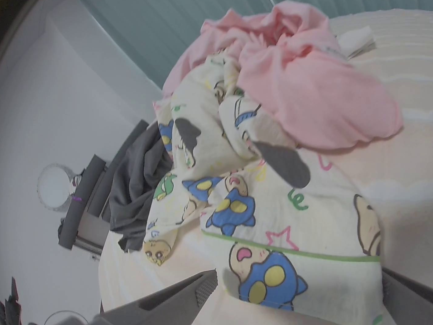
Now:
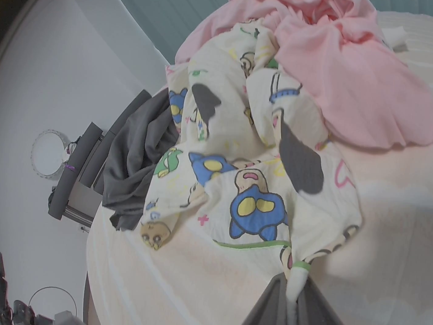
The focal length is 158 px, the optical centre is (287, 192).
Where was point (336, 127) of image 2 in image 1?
[297, 137]
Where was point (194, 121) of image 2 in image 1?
[181, 148]
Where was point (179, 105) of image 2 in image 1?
[169, 135]
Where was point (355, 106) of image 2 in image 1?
[306, 116]
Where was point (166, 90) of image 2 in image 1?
[156, 123]
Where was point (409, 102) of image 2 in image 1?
[358, 100]
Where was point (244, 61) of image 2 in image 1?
[218, 89]
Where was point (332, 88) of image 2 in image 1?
[285, 104]
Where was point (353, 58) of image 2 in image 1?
[298, 73]
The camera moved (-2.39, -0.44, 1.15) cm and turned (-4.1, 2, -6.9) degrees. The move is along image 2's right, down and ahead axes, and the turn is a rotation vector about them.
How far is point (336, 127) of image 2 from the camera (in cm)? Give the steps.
Same point in image 1: (297, 137)
Lens distortion: small
Without the rotation = (297, 137) rotated by (4.1, -2, 6.9) degrees = (299, 125)
Disparity in x = 299 - 336 = -37 px
Pixels from centre = 299 - 287 = 12 px
Depth = (focal length * move right - pixels from centre * move ahead) / disparity = (158 * (-2.39) - 12 * 1.15) / (-37) = (-377.62 - 13.8) / (-37) = -391.42 / (-37) = 10.6 cm
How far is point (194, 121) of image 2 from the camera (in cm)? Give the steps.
Same point in image 1: (181, 148)
Lens distortion: too large to triangulate
Estimated depth ~ 12.5 cm
